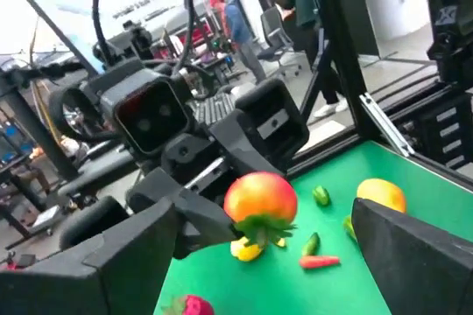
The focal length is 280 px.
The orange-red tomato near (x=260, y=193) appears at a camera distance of one hundred twenty-five millimetres.
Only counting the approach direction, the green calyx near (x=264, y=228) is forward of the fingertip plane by thirteen millimetres.
